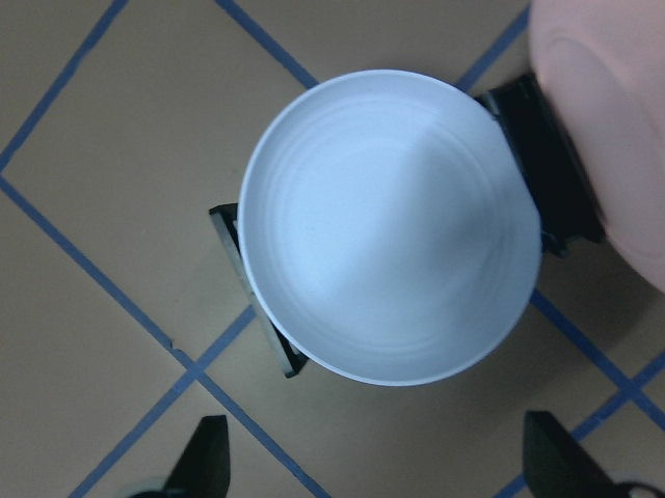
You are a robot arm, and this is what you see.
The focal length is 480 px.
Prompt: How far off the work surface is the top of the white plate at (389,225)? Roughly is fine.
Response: 64 mm

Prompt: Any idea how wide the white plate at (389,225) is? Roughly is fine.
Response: 179 mm

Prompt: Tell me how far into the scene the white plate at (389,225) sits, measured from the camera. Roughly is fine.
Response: 335 mm

